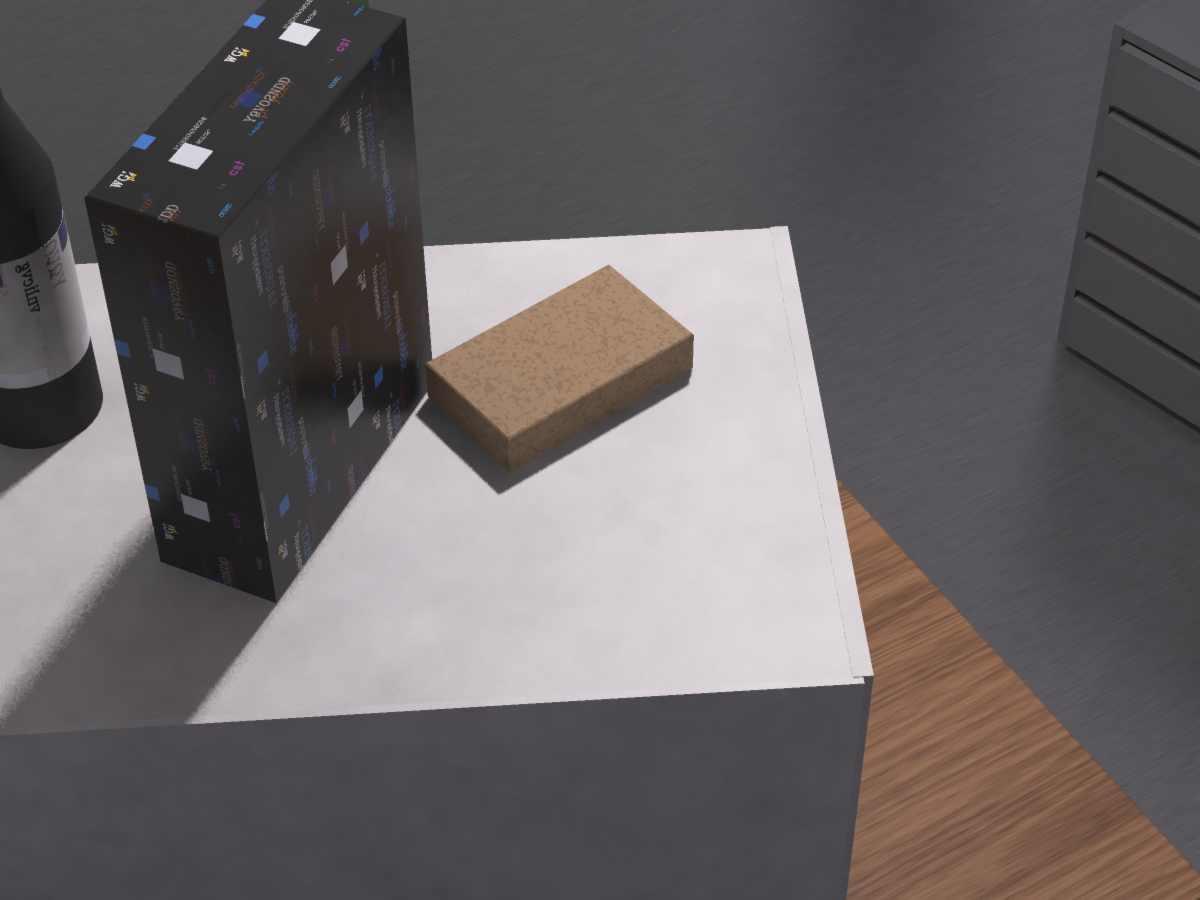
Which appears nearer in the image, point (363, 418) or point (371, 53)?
point (371, 53)

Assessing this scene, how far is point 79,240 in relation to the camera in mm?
2938

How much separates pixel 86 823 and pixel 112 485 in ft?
0.51

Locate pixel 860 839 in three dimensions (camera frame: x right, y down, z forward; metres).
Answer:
(0.152, 0.227, 1.398)

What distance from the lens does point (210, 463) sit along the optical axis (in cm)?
100.6

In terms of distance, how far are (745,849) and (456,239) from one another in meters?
1.90

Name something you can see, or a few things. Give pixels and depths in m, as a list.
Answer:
- box [559,367]: 1.126 m

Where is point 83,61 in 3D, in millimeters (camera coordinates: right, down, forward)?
(-685, -515, 3187)

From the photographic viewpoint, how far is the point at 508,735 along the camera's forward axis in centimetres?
103.4

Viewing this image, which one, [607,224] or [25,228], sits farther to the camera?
[607,224]

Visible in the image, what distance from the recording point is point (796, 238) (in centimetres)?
293.3

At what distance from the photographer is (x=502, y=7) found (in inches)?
128.54

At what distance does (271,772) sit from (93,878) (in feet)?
0.37

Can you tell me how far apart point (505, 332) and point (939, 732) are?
45.7cm

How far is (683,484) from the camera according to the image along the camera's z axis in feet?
3.63

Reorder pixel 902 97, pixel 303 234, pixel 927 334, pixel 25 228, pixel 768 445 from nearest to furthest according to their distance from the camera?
1. pixel 303 234
2. pixel 25 228
3. pixel 768 445
4. pixel 927 334
5. pixel 902 97

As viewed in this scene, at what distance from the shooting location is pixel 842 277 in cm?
288.4

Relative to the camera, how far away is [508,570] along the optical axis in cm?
107.1
